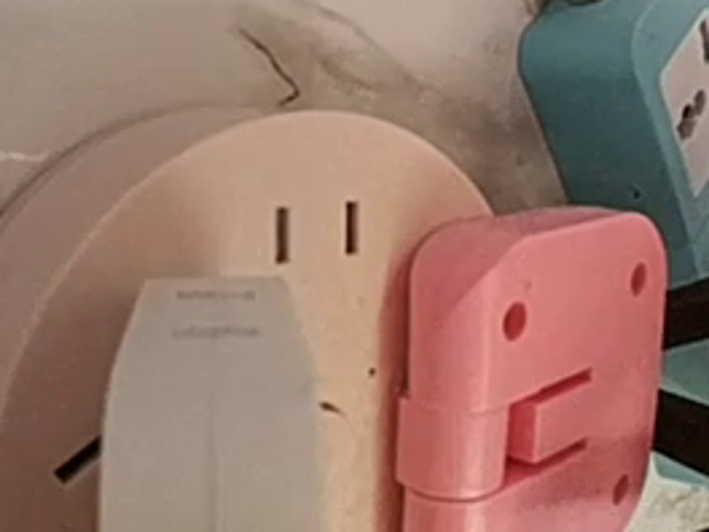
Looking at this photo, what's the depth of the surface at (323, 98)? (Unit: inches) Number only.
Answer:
6.5
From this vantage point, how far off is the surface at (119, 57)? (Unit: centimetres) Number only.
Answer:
13.6
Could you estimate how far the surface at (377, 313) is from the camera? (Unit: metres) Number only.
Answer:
0.135
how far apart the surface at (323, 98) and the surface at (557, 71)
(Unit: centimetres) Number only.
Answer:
6.2
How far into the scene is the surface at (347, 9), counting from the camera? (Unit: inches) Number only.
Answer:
6.6
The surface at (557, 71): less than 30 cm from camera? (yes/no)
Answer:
Yes
